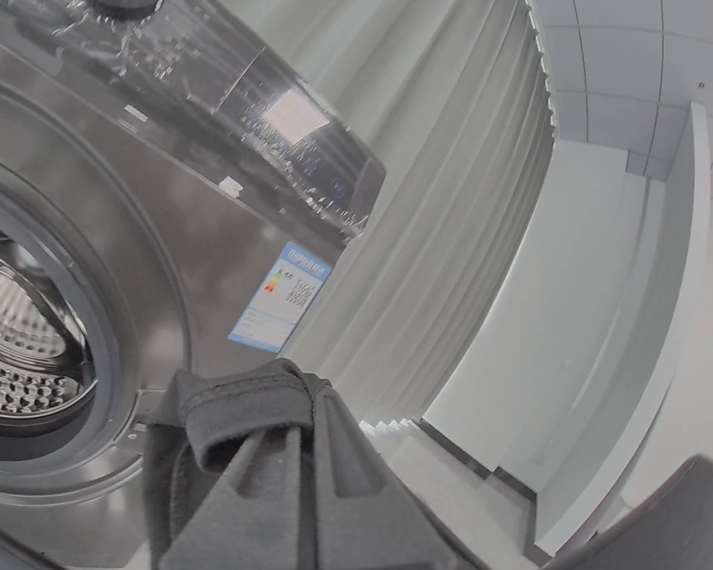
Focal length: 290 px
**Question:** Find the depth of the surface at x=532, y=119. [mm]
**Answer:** About 1681 mm

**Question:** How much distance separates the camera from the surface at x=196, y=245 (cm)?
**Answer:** About 19.7 cm

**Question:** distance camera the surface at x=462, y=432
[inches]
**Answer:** About 86.2 in

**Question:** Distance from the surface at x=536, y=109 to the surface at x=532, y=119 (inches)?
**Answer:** About 6.0 in

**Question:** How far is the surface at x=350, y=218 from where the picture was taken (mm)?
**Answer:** About 276 mm

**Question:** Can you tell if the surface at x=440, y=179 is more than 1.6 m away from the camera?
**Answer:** No

